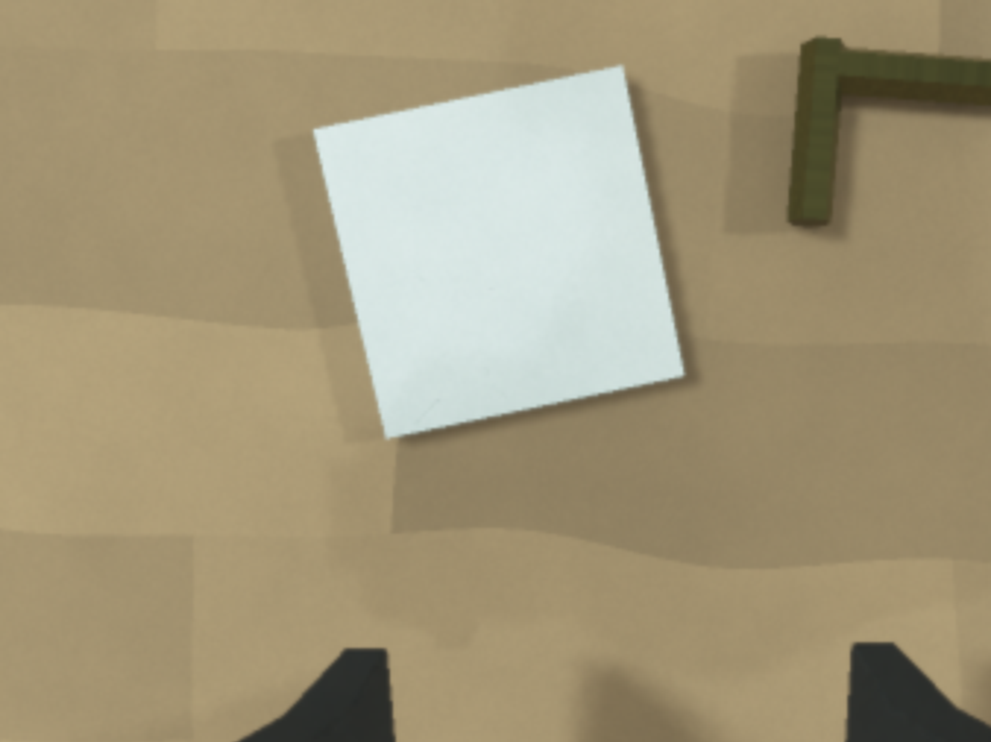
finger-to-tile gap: 7.4cm.
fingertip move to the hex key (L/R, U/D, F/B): 5.5cm to the right; 8.3cm up; 4.6cm forward.
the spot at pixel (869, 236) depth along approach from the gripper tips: 4.8cm.
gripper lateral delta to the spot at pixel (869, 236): 4.1cm to the right.
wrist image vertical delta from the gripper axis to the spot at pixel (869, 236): 6.1cm up.
